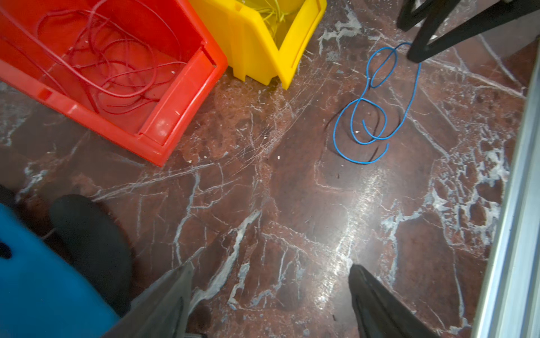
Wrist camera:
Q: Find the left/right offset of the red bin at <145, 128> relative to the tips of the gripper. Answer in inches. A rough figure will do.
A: About 4 in left.
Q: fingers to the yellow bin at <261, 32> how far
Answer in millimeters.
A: About 165 mm.
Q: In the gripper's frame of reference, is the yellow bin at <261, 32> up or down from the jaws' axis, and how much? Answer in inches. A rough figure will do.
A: It's 4 in up.
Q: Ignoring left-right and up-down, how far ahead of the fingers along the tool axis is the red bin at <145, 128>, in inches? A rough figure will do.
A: Roughly 3 in.
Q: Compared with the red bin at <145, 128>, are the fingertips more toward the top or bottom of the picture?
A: The fingertips are nearer the bottom of the picture than the red bin at <145, 128>.
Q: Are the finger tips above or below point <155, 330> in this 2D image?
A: The finger tips appear above point <155, 330> in the 2D image.
